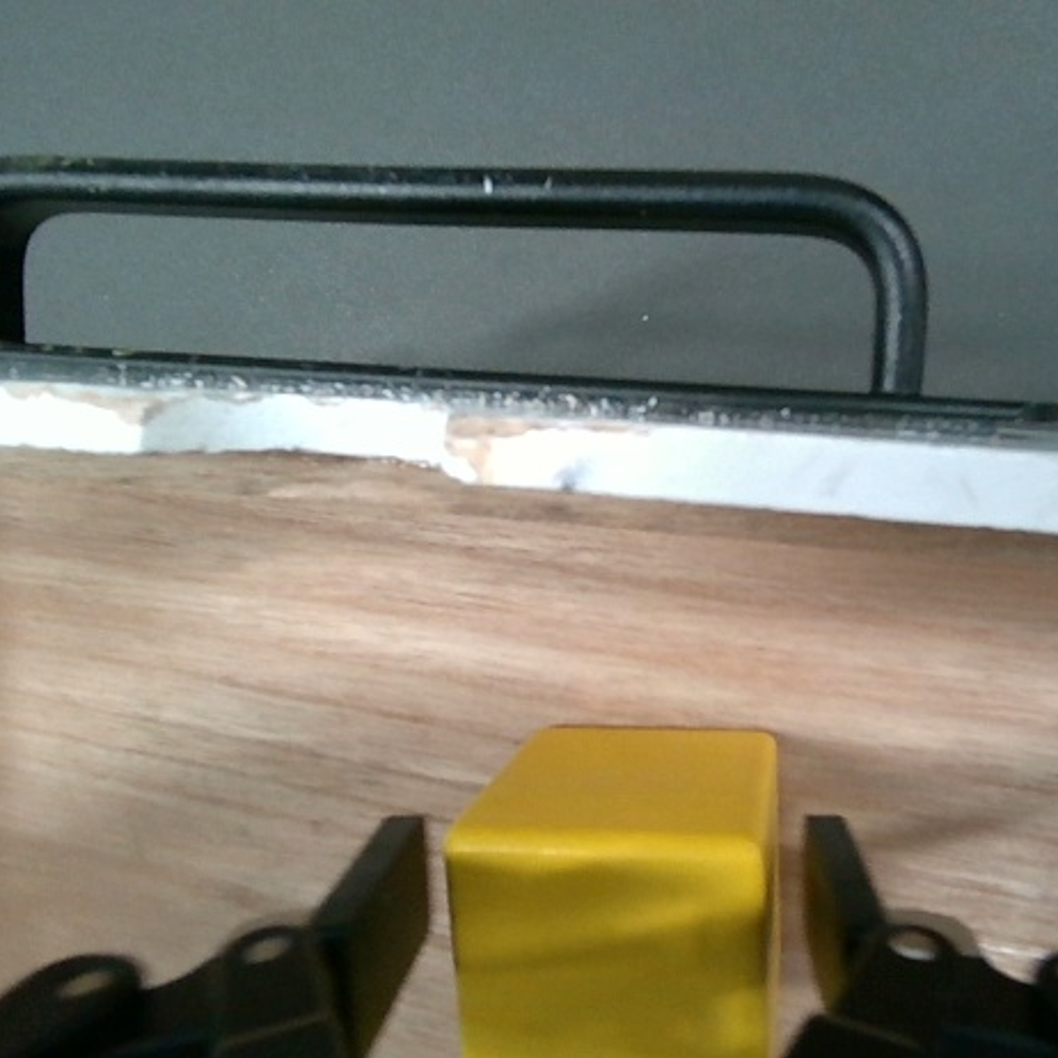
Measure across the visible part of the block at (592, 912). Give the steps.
True span ~ 4.9 cm
Opposite edges: (449, 912), (777, 912)
Span in the image = 777 - 449 = 328 px
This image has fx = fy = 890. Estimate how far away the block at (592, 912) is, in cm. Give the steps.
Distance = focal length * true span / span in the image = 890 * 4.9 / 328 = 13.3 cm
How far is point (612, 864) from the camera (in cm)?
13.0
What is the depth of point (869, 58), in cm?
24.9
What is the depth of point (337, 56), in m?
0.270
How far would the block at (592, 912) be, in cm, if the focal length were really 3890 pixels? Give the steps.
Distance = focal length * true span / span in the image = 3890 * 4.9 / 328 = 58.1 cm
